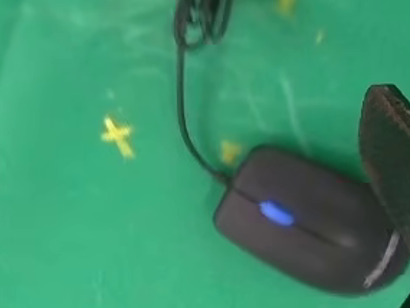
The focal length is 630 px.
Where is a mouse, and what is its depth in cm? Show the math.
Pixel: (305, 219)
Edges: (227, 185), (406, 265)
Size in the image = sqrt((406 - 227)**2 + (265 - 185)**2) = 196 px
Actual size ~ 9.1 cm
Depth = focal length * actual size / size in the image = 630 * 9.1 / 196 = 29.2 cm
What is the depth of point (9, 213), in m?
0.287
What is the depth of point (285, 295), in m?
0.326
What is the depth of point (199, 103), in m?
0.290
